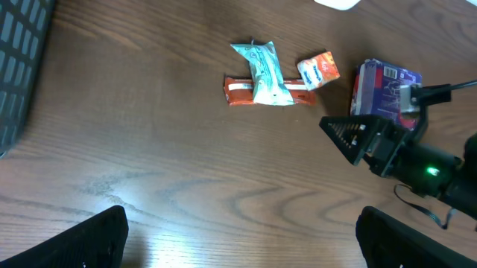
65 cm forward along the gripper axis — would that still leave it short of the pale green packet seen at (272,94)? Answer: no
How far would my fingertips travel in a straight line to get to the orange snack packet seen at (239,86)? Answer: The gap from the gripper tips to the orange snack packet seen at (239,86) is around 32.8 cm.
Is the tool tip left of the pale green packet seen at (272,94)? Answer: yes
